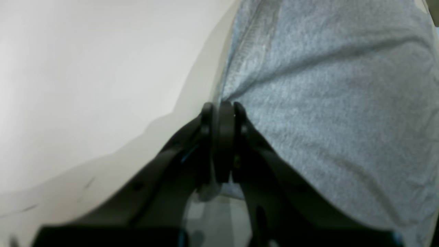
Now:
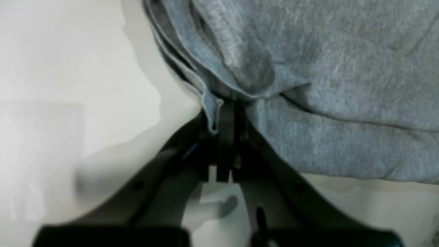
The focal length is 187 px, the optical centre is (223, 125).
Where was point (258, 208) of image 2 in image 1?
on the gripper
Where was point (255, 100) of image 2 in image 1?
moved
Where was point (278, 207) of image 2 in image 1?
on the gripper
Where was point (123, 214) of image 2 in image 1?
on the gripper
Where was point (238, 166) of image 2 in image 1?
on the gripper
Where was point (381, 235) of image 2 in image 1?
on the gripper
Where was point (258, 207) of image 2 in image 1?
on the gripper
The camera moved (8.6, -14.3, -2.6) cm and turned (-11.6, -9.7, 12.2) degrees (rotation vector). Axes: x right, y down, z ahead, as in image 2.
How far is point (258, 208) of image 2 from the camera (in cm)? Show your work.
In image 1: it moves with the camera, so can't triangulate
Depth: about 8.1 cm
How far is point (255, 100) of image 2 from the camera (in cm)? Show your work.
In image 1: it moved, so can't triangulate
Depth: about 11.2 cm
